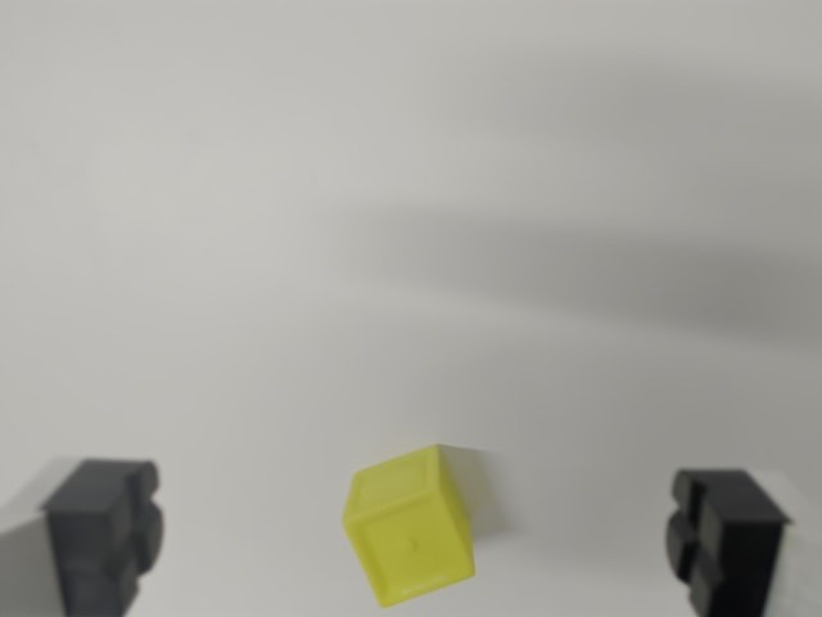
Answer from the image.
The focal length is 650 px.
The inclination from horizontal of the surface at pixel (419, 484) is 86°.
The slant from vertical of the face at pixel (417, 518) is 84°.
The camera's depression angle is 79°.
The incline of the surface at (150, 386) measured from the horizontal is 0°.
